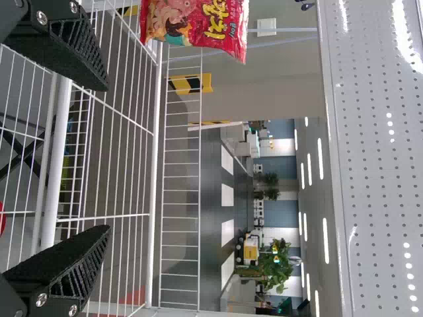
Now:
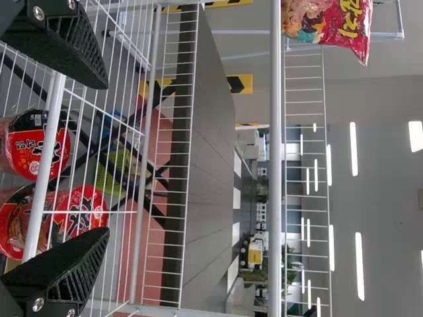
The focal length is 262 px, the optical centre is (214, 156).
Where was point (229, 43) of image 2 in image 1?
hidden
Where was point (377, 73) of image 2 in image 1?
hidden
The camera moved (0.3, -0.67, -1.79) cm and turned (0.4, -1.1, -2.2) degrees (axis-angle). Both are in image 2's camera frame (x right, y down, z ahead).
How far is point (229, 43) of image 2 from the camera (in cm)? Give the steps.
Match in image 1: hidden, so can't triangulate
Depth by eye: about 174.0 cm
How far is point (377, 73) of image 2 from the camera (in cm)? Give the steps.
Match in image 1: hidden, so can't triangulate
Depth by eye: about 147.4 cm
